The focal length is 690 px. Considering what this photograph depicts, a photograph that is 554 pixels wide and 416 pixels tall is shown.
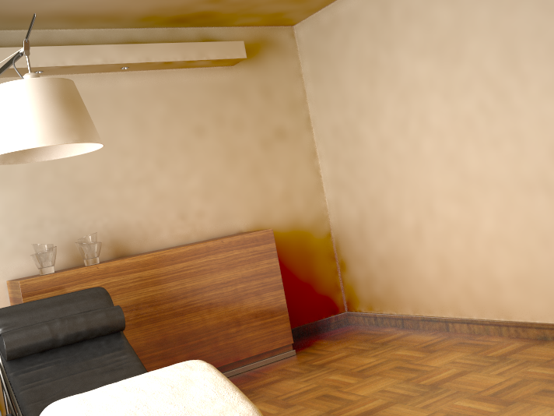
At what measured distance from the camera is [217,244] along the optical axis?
15.1ft

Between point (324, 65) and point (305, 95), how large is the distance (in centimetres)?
35

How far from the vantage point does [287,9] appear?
5093mm

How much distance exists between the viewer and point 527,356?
3.67 metres

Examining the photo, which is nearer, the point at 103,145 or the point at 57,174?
the point at 103,145

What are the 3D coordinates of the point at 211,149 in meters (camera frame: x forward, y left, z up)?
(5.14, 0.49, 0.44)

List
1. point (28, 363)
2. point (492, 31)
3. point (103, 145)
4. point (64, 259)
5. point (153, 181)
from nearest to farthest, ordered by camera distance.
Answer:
point (103, 145) < point (28, 363) < point (492, 31) < point (64, 259) < point (153, 181)

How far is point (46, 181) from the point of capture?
454 cm

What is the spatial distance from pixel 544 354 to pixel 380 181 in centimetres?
180

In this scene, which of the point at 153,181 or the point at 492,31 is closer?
the point at 492,31

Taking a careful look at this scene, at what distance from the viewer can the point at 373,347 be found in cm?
459

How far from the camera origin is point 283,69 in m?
5.52

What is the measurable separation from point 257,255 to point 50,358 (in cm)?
174

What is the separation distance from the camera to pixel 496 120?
3970mm

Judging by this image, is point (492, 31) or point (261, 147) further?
point (261, 147)

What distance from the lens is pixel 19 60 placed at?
14.1ft

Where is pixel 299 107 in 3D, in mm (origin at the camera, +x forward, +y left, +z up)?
(5566, -188, 821)

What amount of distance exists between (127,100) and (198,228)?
104cm

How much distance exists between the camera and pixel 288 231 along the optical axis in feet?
17.7

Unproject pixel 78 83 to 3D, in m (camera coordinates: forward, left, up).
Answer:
(4.70, 1.33, 0.84)

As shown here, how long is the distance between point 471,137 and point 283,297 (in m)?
1.70

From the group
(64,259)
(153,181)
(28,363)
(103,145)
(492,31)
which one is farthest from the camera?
(153,181)

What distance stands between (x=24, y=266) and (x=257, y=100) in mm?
2094
